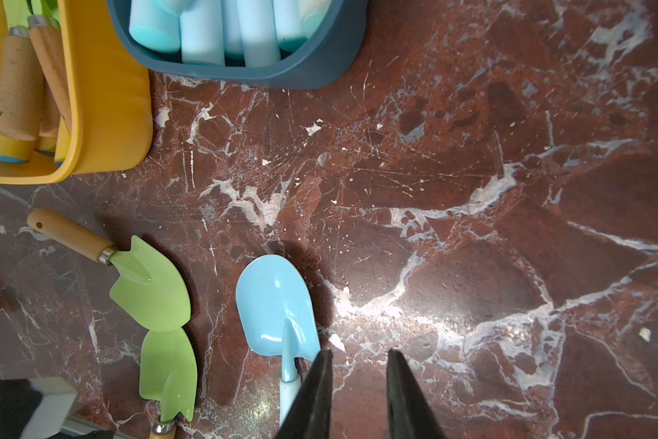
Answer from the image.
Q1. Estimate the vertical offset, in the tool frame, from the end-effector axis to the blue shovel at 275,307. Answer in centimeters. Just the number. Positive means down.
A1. +8.5

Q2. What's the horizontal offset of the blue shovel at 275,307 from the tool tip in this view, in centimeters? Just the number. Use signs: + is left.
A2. +7.3

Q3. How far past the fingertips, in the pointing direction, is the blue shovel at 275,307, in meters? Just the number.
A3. 0.107

